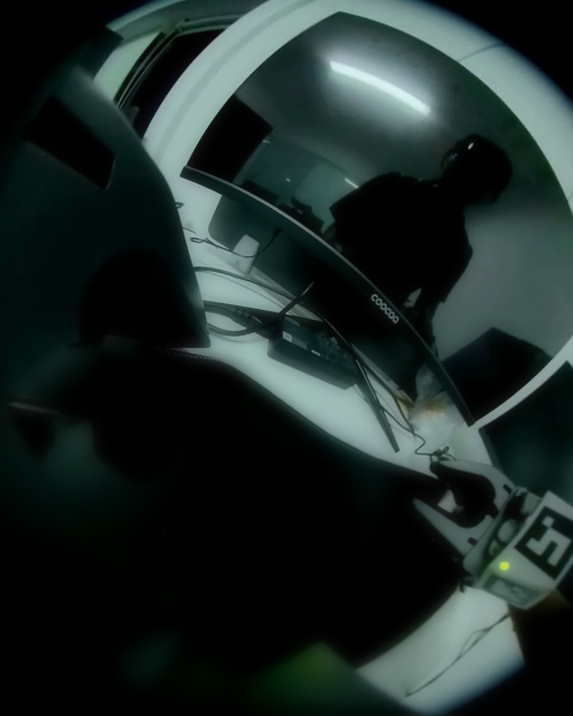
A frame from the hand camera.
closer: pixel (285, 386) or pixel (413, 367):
Pixel (285, 386)
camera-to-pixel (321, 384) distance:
0.208 meters
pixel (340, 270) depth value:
0.163 meters
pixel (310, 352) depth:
0.183 meters
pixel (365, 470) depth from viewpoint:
0.158 meters
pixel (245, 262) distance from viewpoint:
0.268 meters
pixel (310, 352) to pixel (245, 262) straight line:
0.210 meters
